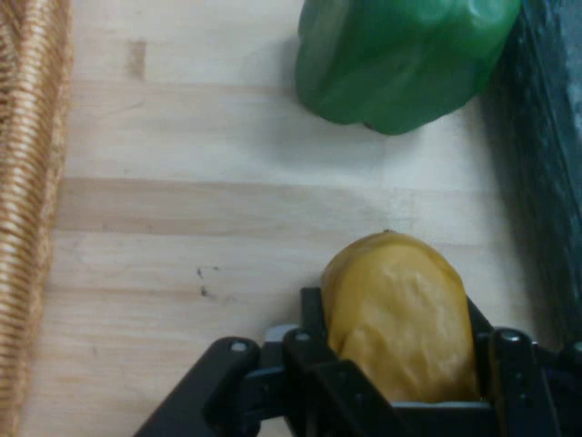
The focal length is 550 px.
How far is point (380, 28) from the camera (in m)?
0.178
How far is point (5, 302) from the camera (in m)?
0.162
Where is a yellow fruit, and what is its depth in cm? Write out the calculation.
Location: (396, 309)
Edge pixels: (328, 329), (468, 310)
Span in the image = √((468 - 328)² + (329 - 310)²) = 141 px
True span ≈ 3.9 cm
Distance = focal length · true span / span in the image = 550 · 3.9 / 141 = 15.2 cm
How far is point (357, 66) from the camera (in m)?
0.193
